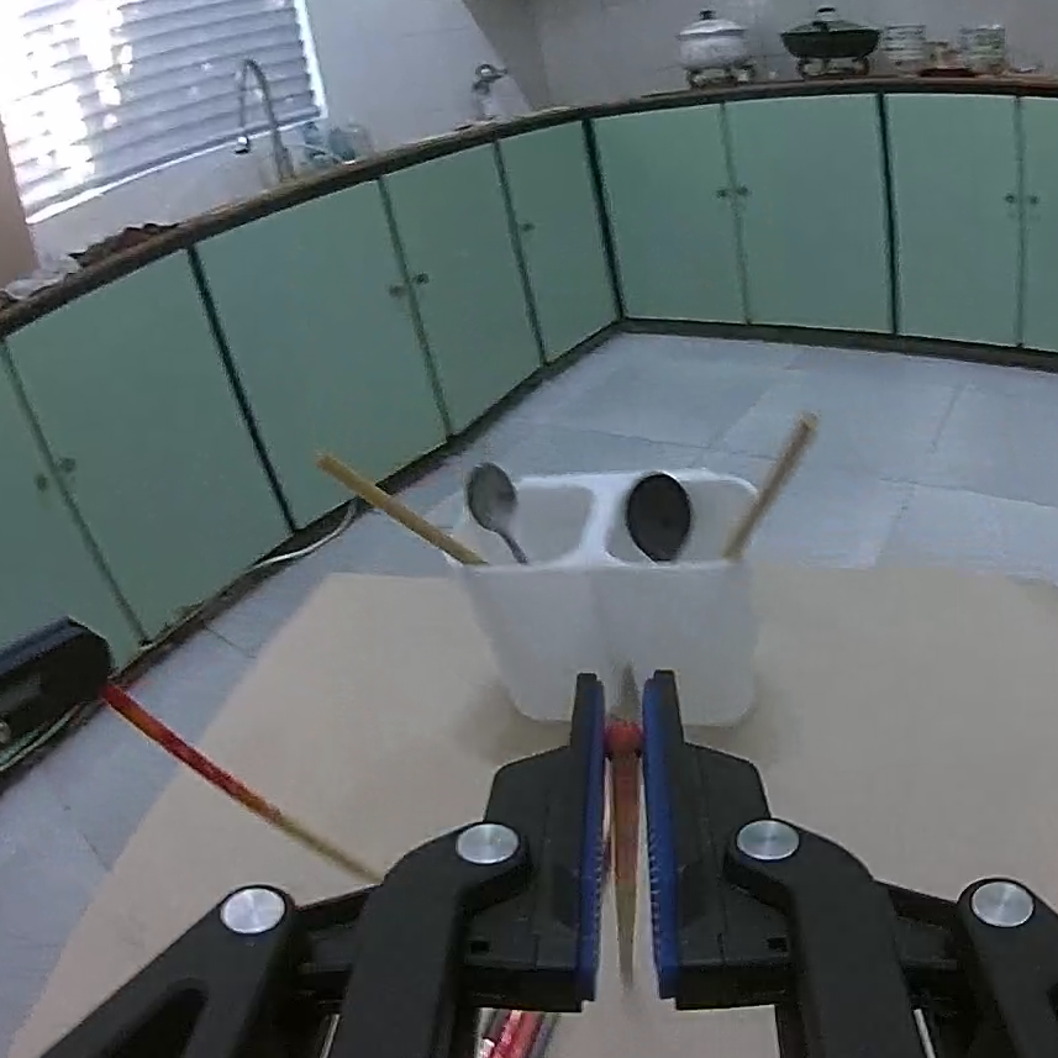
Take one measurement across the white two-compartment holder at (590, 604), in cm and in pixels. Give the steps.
Physical size ≈ 13.4 cm
Opposite edges: (469, 596), (749, 597)
Size in pixels = √((749 − 469)² + (597 − 596)²) = 280 px
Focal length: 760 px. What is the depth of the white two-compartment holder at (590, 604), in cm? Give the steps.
Distance from the camera = focal length × physical size ÷ size in pixels = 760 × 13.4 ÷ 280 = 36.4 cm
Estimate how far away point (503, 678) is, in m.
0.415
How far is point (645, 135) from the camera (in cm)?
210.2
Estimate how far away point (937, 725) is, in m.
0.367
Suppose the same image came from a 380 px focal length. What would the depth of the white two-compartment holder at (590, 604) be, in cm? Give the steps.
Distance from the camera = focal length × physical size ÷ size in pixels = 380 × 13.4 ÷ 280 = 18.2 cm
